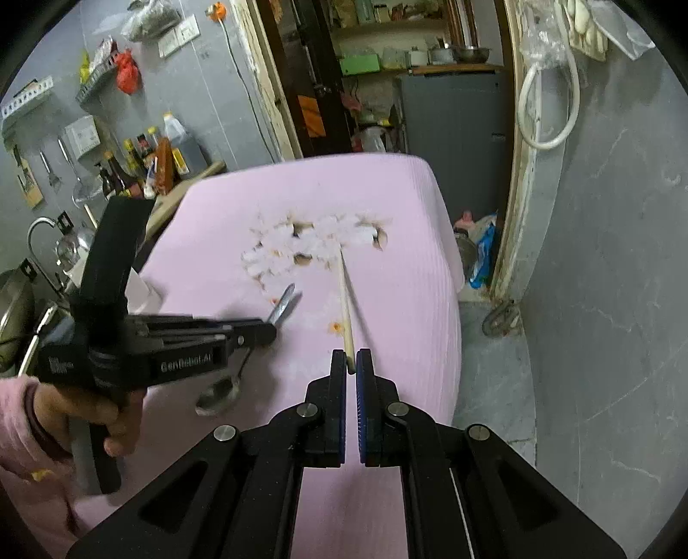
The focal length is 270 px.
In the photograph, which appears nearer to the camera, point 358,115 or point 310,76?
point 310,76

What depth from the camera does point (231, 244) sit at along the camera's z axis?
357 mm

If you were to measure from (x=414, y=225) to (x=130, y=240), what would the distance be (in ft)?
0.885

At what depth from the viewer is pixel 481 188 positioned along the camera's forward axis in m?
1.034

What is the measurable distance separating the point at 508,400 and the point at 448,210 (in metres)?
0.873

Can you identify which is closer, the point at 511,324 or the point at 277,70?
the point at 277,70

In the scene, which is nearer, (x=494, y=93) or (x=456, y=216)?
(x=494, y=93)

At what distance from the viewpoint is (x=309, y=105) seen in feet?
4.003

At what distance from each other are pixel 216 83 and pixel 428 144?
2.693ft

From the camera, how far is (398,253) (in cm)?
26.4

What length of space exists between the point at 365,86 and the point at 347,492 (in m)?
2.124

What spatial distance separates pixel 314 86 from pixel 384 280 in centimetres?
147.2

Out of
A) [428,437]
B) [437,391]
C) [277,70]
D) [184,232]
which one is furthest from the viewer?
[277,70]

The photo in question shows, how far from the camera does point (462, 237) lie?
1120 millimetres

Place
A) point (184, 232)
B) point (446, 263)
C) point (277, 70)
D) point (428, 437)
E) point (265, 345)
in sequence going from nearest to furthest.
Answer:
point (428, 437) < point (265, 345) < point (446, 263) < point (184, 232) < point (277, 70)

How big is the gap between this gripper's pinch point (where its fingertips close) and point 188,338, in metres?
0.093

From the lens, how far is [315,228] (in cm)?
33.2

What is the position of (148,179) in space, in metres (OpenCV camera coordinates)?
(-0.684, -0.383, 0.668)

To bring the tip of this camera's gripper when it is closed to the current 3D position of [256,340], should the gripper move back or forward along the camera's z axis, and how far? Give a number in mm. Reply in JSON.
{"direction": "forward", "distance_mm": 62}

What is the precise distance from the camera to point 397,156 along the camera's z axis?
16.43 inches

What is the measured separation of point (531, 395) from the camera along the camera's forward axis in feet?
2.393

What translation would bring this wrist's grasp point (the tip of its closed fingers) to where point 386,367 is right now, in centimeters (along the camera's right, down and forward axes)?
(2.8, 1.9, 5.3)

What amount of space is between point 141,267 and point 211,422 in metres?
0.528

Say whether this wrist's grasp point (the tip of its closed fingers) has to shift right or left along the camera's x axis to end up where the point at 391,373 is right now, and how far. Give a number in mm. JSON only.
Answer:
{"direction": "right", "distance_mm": 31}

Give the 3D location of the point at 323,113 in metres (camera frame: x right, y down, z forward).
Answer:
(-0.128, -1.000, 1.254)

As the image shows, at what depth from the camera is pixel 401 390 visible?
16.9cm

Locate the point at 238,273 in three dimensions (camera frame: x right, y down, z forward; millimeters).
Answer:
(-130, -20, 302)
